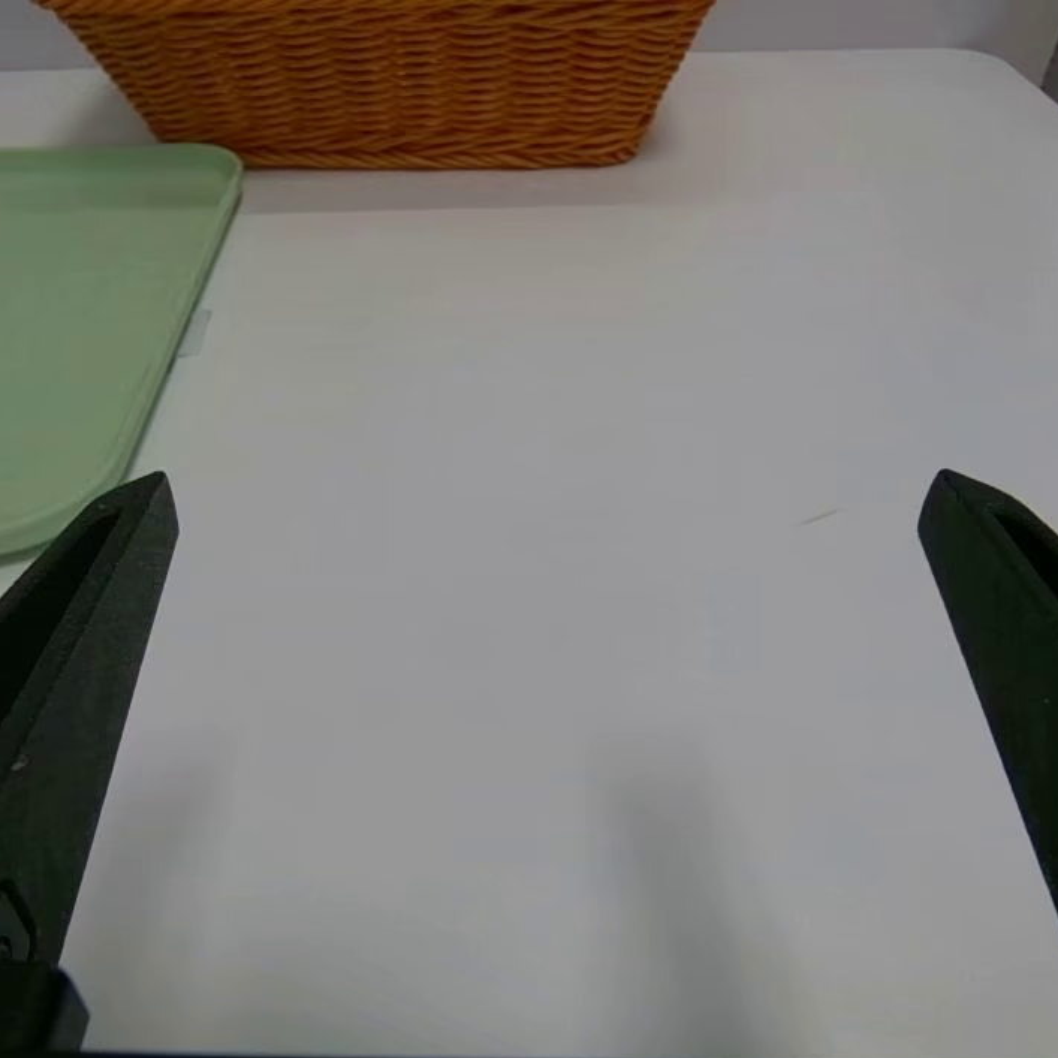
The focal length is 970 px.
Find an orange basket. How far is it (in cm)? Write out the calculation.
Position in the image: (323, 84)
Edges: (117, 84), (666, 84)
Size in pixels = 666 - 117 = 549 px
True size ≈ 23.7 cm
Distance from the camera = focal length · true size / size in pixels = 970 · 23.7 / 549 = 41.9 cm
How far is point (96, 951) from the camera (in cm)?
18.7
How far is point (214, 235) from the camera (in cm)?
38.6
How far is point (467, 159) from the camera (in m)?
0.44
